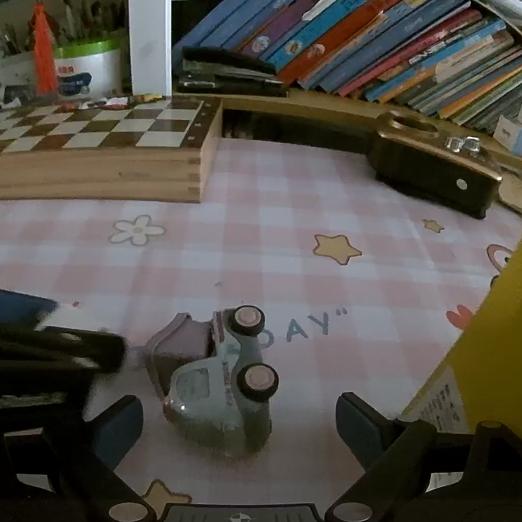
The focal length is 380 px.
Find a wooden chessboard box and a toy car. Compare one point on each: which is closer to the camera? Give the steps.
Wooden chessboard box: at (153, 151), depth ≈ 25.8 cm
Toy car: at (213, 380), depth ≈ 13.8 cm
Comparison: 13.8 < 25.8
Answer: toy car
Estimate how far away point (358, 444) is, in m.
0.111
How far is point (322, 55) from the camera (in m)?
0.384
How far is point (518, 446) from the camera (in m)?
0.071
